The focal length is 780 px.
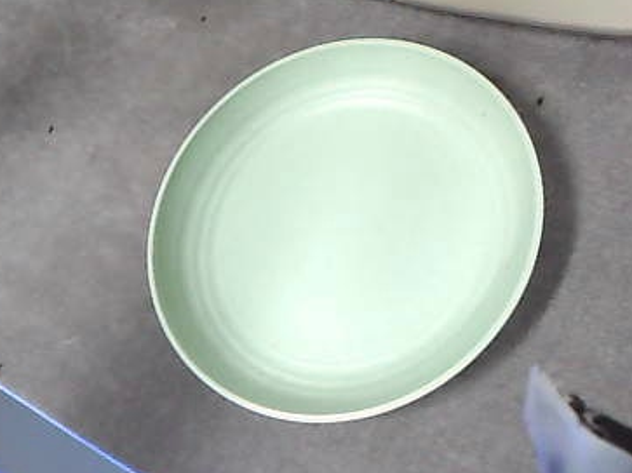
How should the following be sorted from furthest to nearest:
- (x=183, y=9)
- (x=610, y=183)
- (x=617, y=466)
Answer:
1. (x=183, y=9)
2. (x=610, y=183)
3. (x=617, y=466)

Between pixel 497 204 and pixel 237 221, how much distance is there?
0.135 meters

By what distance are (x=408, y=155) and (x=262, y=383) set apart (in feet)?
0.452

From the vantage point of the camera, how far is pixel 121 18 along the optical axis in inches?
20.27

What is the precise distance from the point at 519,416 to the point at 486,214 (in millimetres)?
96

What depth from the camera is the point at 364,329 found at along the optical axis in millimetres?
381

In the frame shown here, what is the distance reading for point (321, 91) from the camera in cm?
42.8

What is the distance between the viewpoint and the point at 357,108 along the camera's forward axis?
0.424 meters

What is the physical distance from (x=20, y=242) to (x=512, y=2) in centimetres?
31.3

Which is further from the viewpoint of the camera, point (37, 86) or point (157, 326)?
point (37, 86)

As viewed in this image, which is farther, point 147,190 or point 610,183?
point 147,190

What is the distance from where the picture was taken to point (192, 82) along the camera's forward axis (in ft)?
1.557

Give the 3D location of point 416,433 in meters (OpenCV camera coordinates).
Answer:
(0.046, 0.090, 0.358)

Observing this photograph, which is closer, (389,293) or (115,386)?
(389,293)

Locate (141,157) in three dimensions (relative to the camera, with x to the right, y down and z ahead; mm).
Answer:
(-105, -48, 467)

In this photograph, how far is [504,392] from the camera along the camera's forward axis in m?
0.352

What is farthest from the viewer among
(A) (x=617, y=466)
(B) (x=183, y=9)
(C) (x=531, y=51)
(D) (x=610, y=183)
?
(B) (x=183, y=9)

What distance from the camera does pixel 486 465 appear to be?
1.125 ft

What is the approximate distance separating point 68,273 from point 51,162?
81mm

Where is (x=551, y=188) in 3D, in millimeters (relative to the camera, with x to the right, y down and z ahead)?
(110, -22, 379)

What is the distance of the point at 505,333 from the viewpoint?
361mm

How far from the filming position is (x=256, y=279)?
408 millimetres

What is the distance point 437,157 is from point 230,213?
4.48 inches
